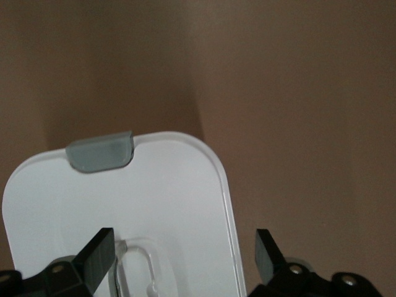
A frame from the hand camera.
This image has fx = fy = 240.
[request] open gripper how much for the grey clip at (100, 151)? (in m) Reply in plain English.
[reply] 0.033 meters
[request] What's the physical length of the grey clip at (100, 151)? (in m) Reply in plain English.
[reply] Roughly 0.064 meters.
